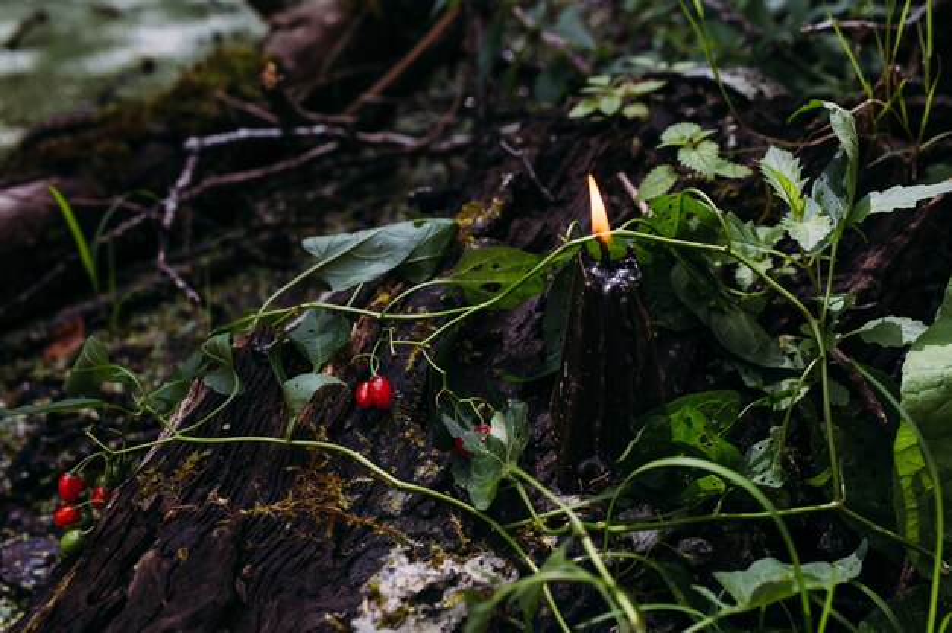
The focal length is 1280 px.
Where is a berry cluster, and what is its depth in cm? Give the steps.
Position in the image: (76, 512)
Edges: (67, 557), (81, 475)
Span in pixels = √((81 − 67)² + (557 − 475)²) = 83 px
Real span ≈ 3.5 cm
Depth = focal length × real span / span in pixels = 1280 × 3.5 / 83 = 54.0 cm
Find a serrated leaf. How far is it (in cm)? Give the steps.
Position in the image: (379, 251)
Edges: (318, 262), (455, 229)
Span in pixels = √((455 − 318)² + (262 − 229)²) = 141 px
Real span ≈ 6.4 cm
Depth = focal length × real span / span in pixels = 1280 × 6.4 / 141 = 58.1 cm
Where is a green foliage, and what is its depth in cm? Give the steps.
Position in the image: (783, 580)
Edges: (698, 591), (861, 566)
Span in pixels = √((861 − 698)² + (591 − 566)²) = 165 px
Real span ≈ 5.9 cm
Depth = focal length × real span / span in pixels = 1280 × 5.9 / 165 = 45.8 cm
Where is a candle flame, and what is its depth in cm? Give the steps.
Position in the image: (598, 213)
Edges: (590, 174), (606, 245)
Span in pixels = √((606 − 590)² + (245 − 174)²) = 73 px
Real span ≈ 2.8 cm
Depth = focal length × real span / span in pixels = 1280 × 2.8 / 73 = 49.1 cm
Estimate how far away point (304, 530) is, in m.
0.508
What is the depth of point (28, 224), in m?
0.788
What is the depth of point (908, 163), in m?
0.617
